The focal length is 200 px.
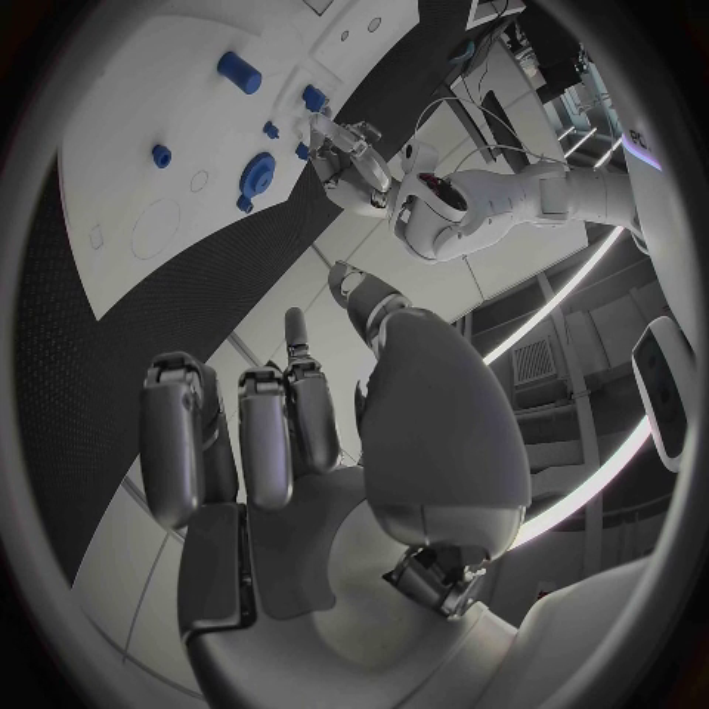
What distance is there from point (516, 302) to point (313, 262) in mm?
3016

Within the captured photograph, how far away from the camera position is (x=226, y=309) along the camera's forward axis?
0.561 m

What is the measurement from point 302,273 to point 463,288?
1.178 meters

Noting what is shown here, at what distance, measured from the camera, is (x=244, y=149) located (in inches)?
6.84

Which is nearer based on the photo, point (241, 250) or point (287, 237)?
point (241, 250)

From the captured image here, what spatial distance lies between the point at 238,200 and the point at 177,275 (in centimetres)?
13.1

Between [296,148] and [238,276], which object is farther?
[238,276]

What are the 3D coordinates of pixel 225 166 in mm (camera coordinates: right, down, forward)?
(-147, -179, 167)

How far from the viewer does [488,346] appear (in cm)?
246.4

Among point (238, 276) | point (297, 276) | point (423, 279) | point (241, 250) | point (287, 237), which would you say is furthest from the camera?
point (423, 279)

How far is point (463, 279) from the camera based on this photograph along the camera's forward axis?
1328 mm

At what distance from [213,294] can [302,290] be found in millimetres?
742

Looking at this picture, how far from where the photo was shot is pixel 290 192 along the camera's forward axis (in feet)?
1.245

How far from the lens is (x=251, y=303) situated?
0.834 meters

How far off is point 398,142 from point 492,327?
252.1cm

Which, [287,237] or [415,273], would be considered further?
[415,273]

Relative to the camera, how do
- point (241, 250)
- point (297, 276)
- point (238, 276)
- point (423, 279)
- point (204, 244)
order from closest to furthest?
point (204, 244) < point (241, 250) < point (238, 276) < point (297, 276) < point (423, 279)

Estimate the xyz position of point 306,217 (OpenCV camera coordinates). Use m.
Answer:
(-0.153, -0.393, 0.643)

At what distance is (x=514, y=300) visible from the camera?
7.743 feet

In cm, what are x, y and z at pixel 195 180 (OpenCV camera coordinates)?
(-16.5, -15.0, 14.4)

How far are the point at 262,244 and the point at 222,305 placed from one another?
0.603 feet

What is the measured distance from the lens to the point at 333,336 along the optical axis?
3.767 feet

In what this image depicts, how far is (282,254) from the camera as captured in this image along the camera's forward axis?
2.418 feet
